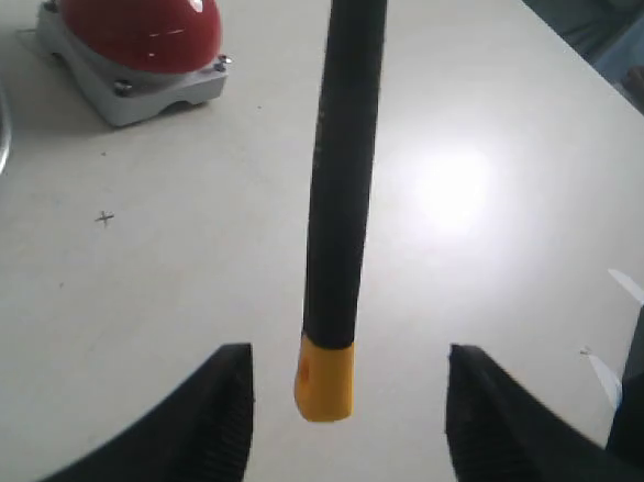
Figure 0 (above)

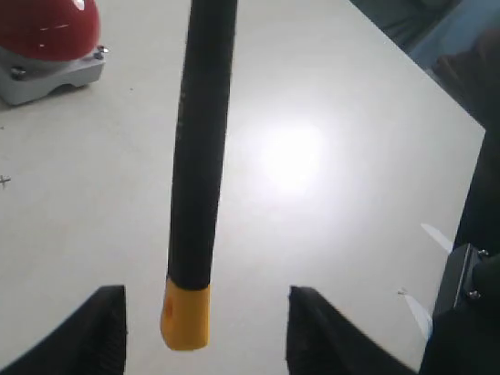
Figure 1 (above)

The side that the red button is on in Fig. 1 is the left.
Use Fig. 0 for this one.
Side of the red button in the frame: left.
